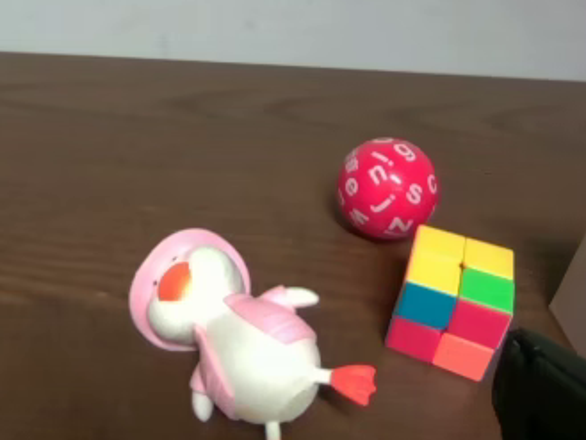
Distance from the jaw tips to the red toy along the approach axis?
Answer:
232 mm
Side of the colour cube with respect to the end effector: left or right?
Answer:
right
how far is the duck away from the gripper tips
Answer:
158 mm
